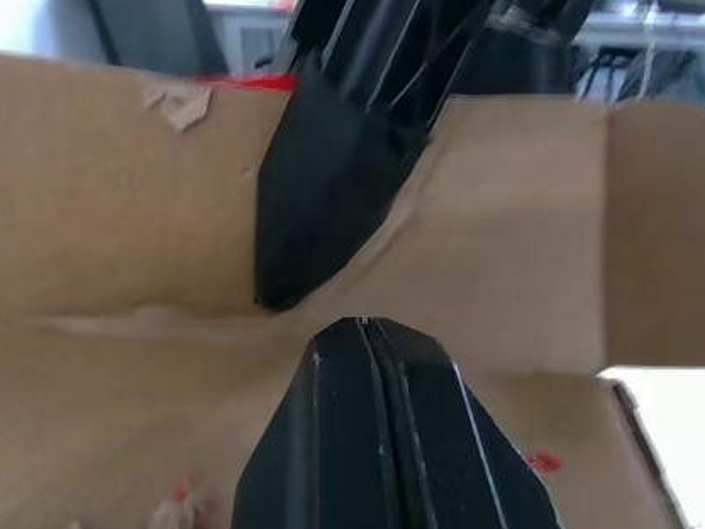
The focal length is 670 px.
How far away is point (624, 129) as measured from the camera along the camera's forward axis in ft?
0.413

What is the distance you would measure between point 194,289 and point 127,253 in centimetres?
1.5

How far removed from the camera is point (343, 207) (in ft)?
0.399

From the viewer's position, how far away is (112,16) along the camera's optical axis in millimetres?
986

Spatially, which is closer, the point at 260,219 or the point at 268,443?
the point at 268,443

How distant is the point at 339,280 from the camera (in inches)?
5.35

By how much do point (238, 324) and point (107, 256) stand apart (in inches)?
1.21

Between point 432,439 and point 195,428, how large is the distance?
0.176ft

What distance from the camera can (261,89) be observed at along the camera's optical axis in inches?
5.10

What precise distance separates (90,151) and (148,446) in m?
0.060

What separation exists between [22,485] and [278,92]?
3.24 inches

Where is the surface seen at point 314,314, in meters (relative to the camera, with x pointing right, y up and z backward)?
(-0.008, -0.010, -0.138)

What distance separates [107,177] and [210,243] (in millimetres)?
24

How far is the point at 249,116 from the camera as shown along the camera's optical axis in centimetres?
13.0

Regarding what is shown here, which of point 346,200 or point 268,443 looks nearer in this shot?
point 268,443

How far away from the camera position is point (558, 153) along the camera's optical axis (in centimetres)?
12.8

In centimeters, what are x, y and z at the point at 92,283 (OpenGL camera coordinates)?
(-5.0, -0.4, -12.6)

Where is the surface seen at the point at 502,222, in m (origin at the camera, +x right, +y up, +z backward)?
(0.029, 0.008, -0.133)

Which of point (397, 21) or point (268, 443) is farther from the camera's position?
point (397, 21)

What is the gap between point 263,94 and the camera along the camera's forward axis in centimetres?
12.9

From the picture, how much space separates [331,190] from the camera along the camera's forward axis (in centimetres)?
12.0
